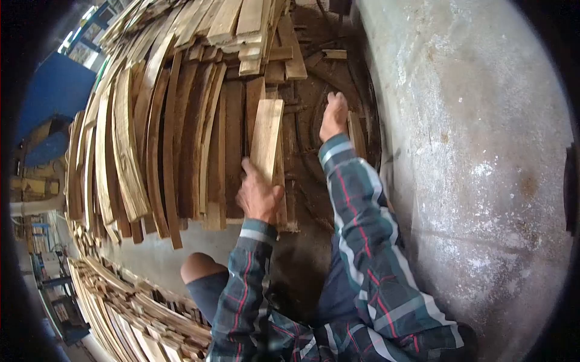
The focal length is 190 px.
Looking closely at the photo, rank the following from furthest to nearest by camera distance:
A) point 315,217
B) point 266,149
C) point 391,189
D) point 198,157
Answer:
point 315,217 → point 391,189 → point 266,149 → point 198,157

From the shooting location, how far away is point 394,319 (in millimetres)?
156

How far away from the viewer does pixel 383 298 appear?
178 mm

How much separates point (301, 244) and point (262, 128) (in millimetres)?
401

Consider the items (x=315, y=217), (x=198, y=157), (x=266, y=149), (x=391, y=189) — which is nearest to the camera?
(x=198, y=157)

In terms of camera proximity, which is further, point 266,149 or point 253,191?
point 266,149

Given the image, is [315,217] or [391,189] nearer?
[391,189]

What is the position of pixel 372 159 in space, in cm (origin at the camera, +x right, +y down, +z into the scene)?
(25.8, -9.8, 57.8)

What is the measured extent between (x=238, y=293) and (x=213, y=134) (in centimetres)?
33.6

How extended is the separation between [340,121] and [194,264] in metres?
0.486

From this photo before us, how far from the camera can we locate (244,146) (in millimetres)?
444

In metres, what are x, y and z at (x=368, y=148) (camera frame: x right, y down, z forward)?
(0.248, -0.137, 0.585)

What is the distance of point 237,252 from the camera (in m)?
0.306

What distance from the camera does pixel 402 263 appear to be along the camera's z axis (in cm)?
21.1

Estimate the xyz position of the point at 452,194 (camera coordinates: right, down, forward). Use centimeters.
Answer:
(25.7, 0.8, 22.3)

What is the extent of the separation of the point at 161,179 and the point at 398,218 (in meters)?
0.546

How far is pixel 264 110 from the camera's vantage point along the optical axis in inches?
15.22

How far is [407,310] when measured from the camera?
0.495 feet

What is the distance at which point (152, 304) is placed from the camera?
0.462 meters

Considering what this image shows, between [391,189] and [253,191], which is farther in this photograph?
[391,189]

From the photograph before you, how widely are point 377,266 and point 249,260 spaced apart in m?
0.204

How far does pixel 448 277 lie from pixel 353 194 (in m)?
0.232

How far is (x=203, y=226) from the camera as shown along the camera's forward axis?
0.384 meters
